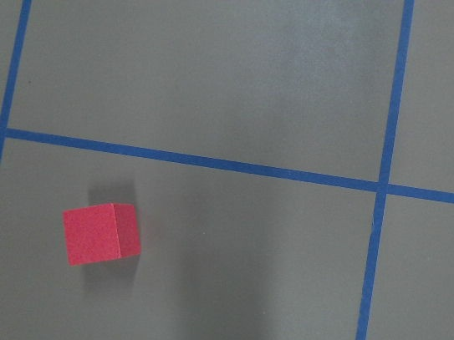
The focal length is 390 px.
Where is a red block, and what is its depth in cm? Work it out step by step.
Pixel: (101, 231)
Edge pixels: (97, 206), (105, 260)
Apparent span = sqrt((105 - 97)^2 + (260 - 206)^2) = 55 px
Real span: about 5.0 cm
Depth = focal length * real span / apparent span = 390 * 5.0 / 55 = 35.5 cm
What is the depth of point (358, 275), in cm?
38.3
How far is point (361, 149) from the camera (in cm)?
38.8
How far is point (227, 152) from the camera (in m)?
0.40
